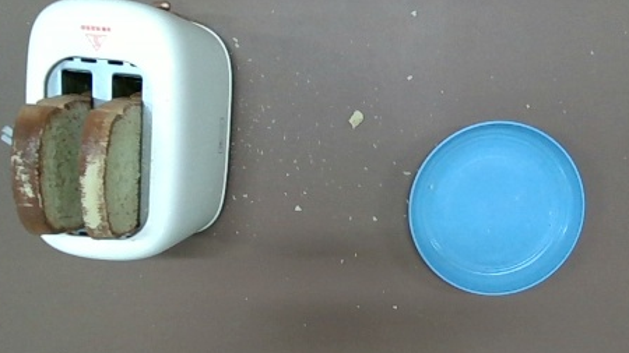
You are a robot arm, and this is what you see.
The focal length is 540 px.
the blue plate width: 20 centimeters
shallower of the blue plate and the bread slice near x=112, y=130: the bread slice
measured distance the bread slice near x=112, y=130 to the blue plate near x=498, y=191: 40 centimeters
